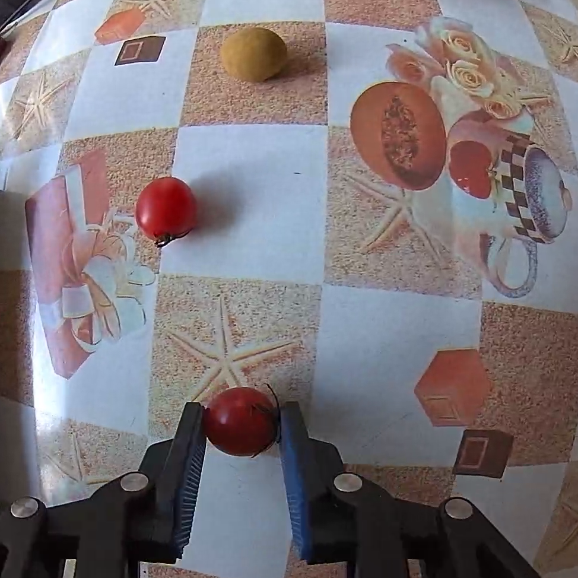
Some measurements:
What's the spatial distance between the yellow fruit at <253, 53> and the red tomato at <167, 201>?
The distance is about 7 cm.
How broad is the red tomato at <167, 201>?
I'd estimate 2 cm.
